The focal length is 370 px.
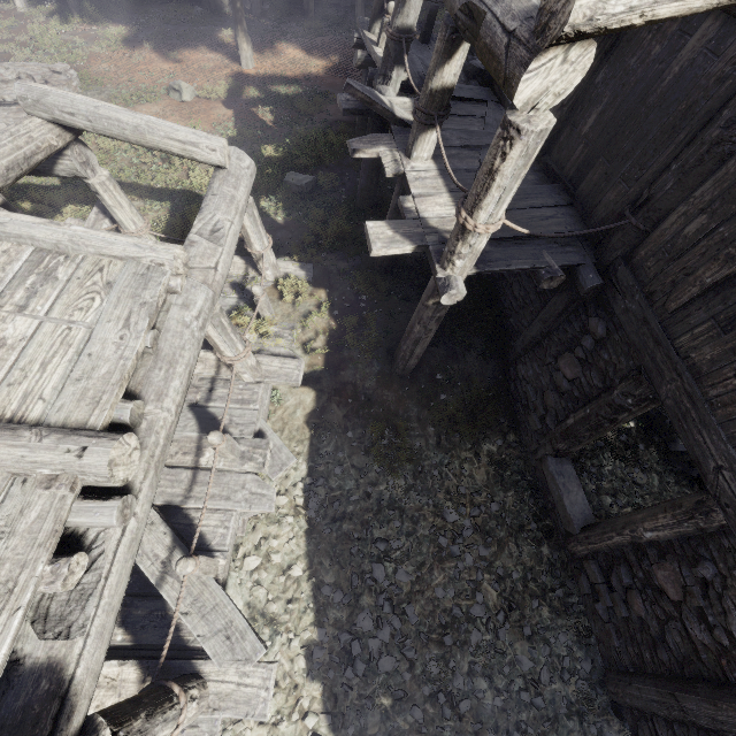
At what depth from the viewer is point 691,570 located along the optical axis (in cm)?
400

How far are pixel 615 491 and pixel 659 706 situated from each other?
138 inches

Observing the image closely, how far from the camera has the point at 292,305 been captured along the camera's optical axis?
7.32 m

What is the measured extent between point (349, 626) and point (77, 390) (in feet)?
16.9

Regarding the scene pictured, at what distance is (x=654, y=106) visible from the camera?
4.13 meters

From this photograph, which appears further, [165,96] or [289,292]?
[165,96]

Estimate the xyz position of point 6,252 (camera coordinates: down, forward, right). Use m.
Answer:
(-1.14, 3.62, -3.56)

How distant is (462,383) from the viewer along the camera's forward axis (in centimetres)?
717

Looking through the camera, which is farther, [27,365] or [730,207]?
[730,207]

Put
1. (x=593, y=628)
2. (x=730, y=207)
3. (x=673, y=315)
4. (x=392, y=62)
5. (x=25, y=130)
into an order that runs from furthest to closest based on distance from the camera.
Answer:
(x=392, y=62) > (x=593, y=628) > (x=25, y=130) > (x=673, y=315) > (x=730, y=207)

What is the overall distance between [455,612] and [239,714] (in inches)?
135

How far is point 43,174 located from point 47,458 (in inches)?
215

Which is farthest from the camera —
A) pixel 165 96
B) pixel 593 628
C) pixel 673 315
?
pixel 165 96

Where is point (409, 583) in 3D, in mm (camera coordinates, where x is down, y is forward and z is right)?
(3548, 6055, 691)

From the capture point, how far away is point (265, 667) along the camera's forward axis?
4207 millimetres

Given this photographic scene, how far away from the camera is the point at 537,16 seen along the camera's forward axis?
8.72 feet

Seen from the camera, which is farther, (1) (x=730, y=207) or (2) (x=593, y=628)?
(2) (x=593, y=628)

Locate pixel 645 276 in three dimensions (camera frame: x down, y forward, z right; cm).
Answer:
(-108, 436, 329)

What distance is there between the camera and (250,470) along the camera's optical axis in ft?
17.9

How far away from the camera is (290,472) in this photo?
6.55 metres

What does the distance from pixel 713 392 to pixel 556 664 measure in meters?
4.96

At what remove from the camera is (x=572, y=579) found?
251 inches

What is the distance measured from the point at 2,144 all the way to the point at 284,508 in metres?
6.14
